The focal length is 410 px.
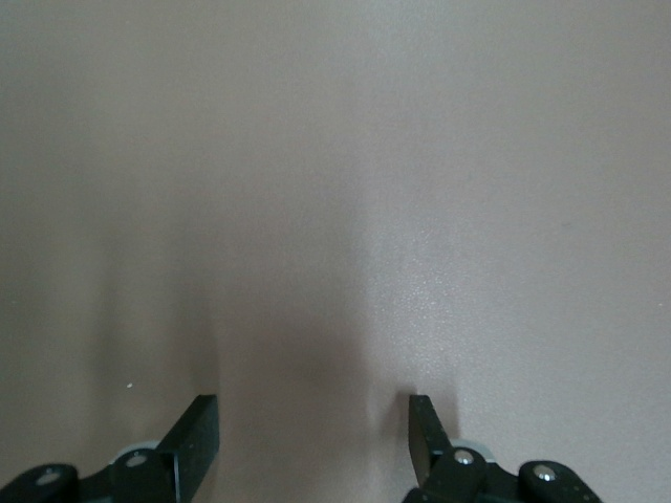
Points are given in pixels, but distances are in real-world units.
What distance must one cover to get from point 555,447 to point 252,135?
0.175m

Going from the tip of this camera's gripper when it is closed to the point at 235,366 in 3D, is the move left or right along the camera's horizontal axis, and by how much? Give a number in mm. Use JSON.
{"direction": "left", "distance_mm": 30}

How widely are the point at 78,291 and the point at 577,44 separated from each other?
0.777 ft

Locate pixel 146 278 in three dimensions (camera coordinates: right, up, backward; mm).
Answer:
(-77, -9, -163)

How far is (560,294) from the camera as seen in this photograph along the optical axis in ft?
0.538

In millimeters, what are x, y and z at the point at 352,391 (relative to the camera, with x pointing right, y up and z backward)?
(5, -53, -158)

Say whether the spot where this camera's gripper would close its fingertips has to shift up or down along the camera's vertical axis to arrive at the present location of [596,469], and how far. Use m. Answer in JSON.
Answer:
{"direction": "down", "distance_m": 0.020}

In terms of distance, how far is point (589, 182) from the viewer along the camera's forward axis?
17.0 cm

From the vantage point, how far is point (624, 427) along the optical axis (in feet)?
0.516

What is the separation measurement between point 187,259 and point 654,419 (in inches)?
7.69

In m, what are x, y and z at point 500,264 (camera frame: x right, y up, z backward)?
(0.066, -0.003, -0.165)

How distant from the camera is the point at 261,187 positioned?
168 mm

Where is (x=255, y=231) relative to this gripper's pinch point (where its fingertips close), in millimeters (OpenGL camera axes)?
(-24, 72, -2)

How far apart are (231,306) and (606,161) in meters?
0.168

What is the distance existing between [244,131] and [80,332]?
0.105 meters

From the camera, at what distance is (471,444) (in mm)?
156

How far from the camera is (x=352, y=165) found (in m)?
0.170

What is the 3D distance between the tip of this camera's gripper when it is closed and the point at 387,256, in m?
0.069

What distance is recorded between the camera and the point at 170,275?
0.535 feet

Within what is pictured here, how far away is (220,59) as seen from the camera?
17.6 cm

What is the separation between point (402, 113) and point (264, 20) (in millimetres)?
74

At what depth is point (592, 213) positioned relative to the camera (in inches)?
6.64
